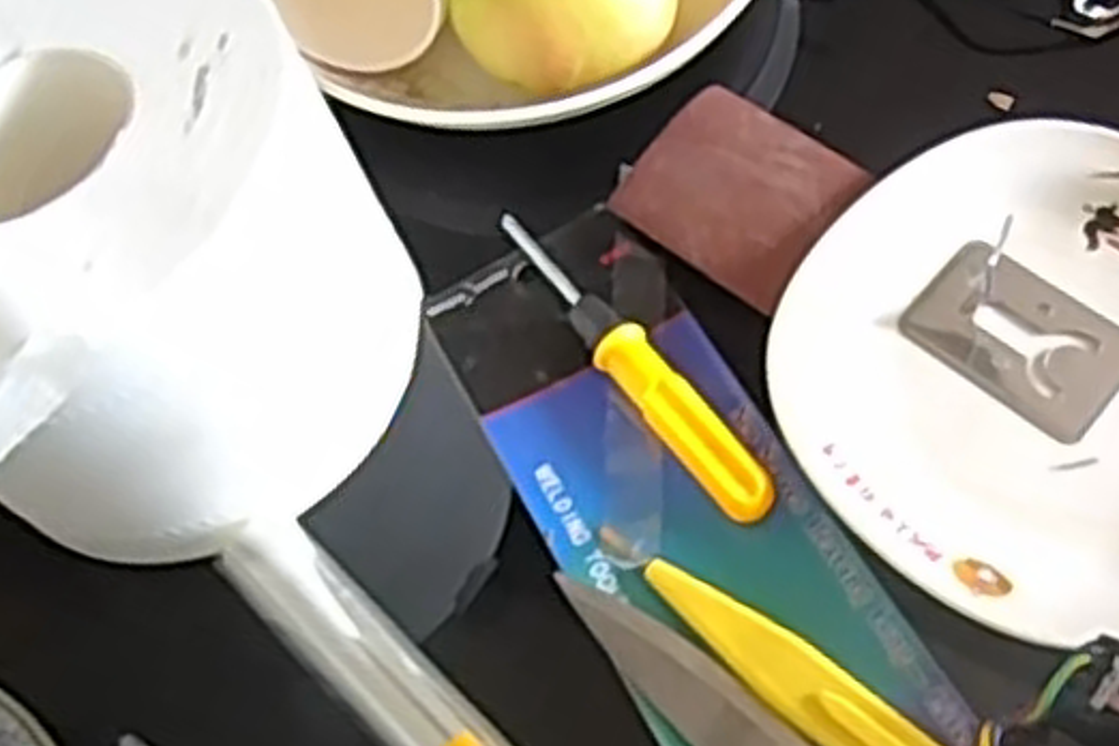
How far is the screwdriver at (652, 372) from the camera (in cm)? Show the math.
Edges: (502, 216), (767, 517)
Physical span across the view ≈ 12.7 cm
Apparent span = √((767 − 502)² + (517 − 216)²) = 401 px
Focal length ≈ 1380 px
Distance = focal length × physical span / apparent span = 1380 × 12.7 / 401 = 43.7 cm
